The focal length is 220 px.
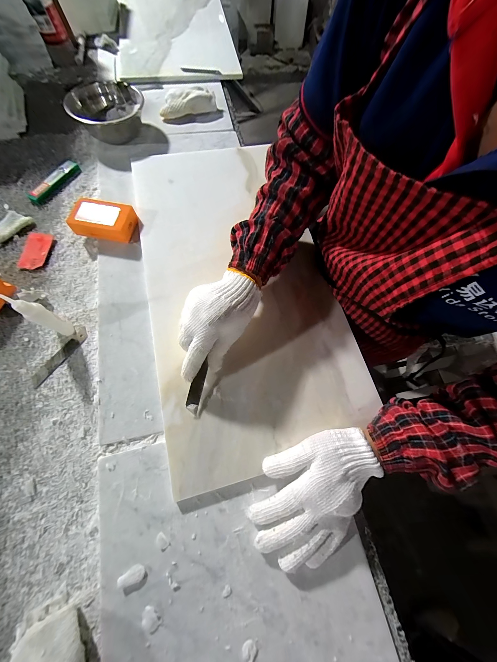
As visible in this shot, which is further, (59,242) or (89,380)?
(59,242)

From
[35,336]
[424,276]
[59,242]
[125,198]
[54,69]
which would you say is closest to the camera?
[424,276]

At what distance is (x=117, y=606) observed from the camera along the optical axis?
9.43 inches

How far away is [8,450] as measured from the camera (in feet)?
0.950

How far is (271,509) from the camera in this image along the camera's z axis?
10.06 inches

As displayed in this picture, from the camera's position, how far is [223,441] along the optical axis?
29.2 cm

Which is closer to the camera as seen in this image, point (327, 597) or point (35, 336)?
point (327, 597)

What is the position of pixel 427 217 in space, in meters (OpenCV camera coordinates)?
(0.150, -0.095, 0.185)

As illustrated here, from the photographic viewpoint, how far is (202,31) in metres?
0.659

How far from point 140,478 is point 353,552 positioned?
27.8 cm

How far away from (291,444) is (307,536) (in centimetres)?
9.2

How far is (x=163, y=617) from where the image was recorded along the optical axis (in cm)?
23.8

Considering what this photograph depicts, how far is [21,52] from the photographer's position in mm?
573

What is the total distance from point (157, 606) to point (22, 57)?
1.174 m

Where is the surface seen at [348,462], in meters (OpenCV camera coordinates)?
(0.114, 0.151, 0.253)

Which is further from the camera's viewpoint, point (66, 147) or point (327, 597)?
point (66, 147)

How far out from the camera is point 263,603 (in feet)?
0.813

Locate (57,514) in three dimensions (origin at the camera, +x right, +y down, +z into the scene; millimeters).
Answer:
(-233, 225, 270)

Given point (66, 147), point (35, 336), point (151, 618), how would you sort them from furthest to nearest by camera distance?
point (66, 147) > point (35, 336) > point (151, 618)

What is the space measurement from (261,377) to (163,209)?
0.359 meters

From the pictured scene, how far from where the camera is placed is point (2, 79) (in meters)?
0.473

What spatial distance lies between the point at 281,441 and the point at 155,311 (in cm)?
26.4

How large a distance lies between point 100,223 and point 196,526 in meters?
0.476
